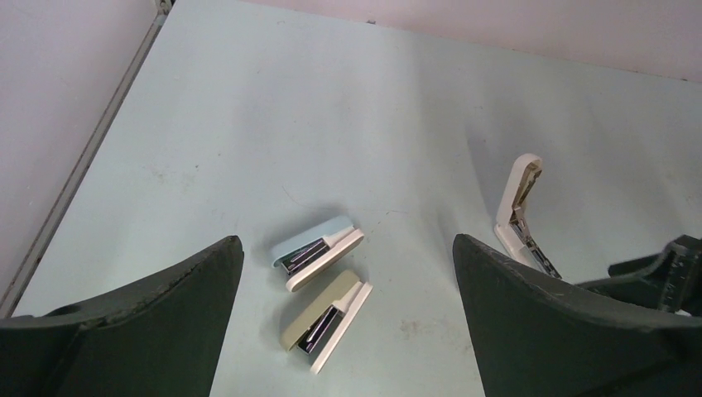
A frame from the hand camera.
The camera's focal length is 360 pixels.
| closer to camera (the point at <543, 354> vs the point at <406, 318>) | point at <543, 354> |
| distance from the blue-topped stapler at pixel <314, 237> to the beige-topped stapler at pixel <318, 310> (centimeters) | 8.0 |
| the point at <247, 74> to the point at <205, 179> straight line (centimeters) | 19.4 |
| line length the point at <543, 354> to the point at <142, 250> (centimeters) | 41.0 |
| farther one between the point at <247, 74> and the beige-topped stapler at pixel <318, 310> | point at <247, 74> |
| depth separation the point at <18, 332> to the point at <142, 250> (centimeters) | 33.6 |
